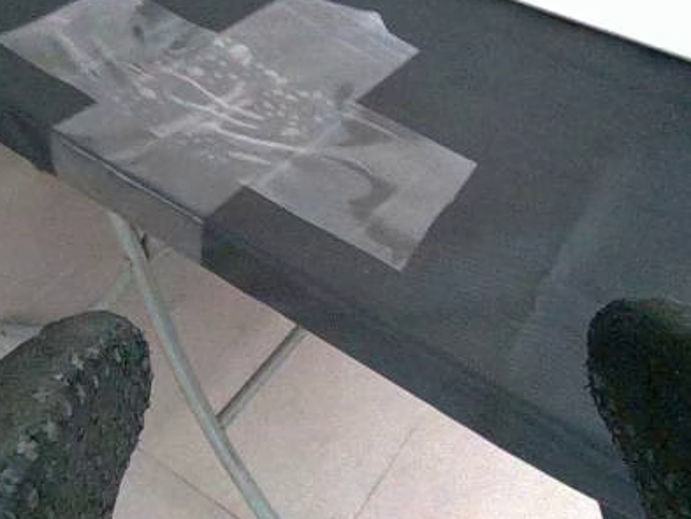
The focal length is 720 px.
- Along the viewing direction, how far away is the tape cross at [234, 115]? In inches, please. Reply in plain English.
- 10.1in, roughly.
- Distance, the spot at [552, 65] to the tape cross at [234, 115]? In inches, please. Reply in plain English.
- Around 5.2in.
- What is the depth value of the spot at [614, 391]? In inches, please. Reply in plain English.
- It's 3.7in away.
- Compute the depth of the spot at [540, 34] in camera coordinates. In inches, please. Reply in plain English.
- Maybe 12.1in.
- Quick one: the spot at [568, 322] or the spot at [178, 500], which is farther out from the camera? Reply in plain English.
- Probably the spot at [178, 500].
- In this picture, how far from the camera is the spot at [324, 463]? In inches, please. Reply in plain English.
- Around 35.0in.
